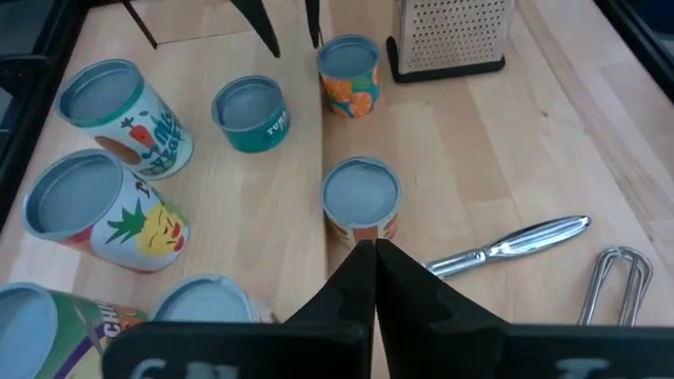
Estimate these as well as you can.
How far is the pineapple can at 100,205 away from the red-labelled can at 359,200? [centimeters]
17.9 centimeters

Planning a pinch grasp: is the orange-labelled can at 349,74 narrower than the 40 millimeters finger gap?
no

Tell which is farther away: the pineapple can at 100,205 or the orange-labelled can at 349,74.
the orange-labelled can

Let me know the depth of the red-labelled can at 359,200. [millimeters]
276 millimeters

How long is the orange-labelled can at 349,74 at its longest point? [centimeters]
8.5 centimeters

